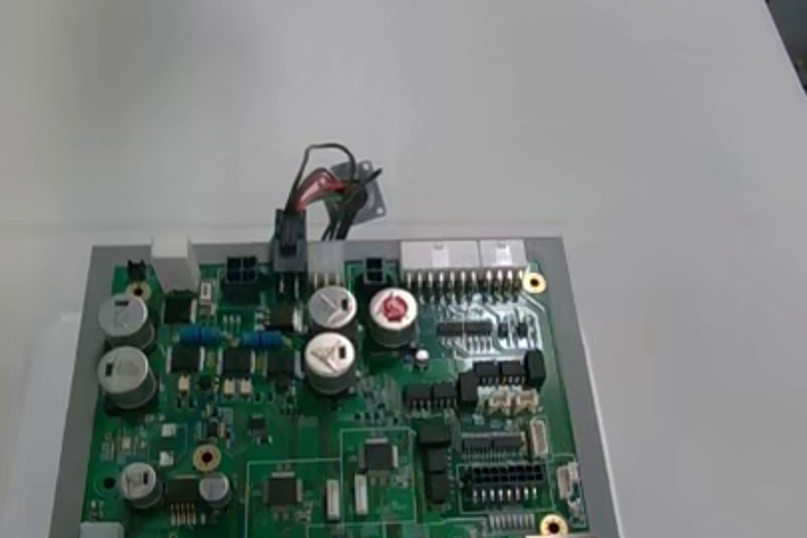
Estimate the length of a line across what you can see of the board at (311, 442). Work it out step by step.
Physical size ≈ 17.1 cm
Edges: (90, 449), (572, 434)
Apparent size = sqrt((572 - 90)^2 + (449 - 434)^2) = 482 px
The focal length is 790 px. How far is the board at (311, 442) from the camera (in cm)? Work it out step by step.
Distance = focal length * physical size / apparent size = 790 * 17.1 / 482 = 28.0 cm
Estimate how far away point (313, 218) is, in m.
0.503
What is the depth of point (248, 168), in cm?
52.2
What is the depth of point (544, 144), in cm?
54.4
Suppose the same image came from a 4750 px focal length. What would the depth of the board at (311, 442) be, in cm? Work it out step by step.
Distance = focal length * physical size / apparent size = 4750 * 17.1 / 482 = 168.5 cm
